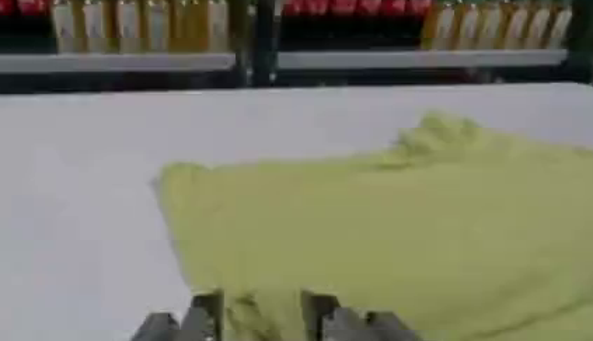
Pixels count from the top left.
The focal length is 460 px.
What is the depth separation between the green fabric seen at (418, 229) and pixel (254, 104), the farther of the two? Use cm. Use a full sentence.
The distance from the camera to pixel (254, 104) minus the distance to the green fabric seen at (418, 229) comes out to 25.2 cm.
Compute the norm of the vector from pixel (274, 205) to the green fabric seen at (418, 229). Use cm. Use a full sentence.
The green fabric seen at (418, 229) lies at a distance from pixel (274, 205) of about 12.2 cm.
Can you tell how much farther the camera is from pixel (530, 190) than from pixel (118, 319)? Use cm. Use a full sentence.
From the camera, pixel (530, 190) is more distant than pixel (118, 319) by 20.9 cm.
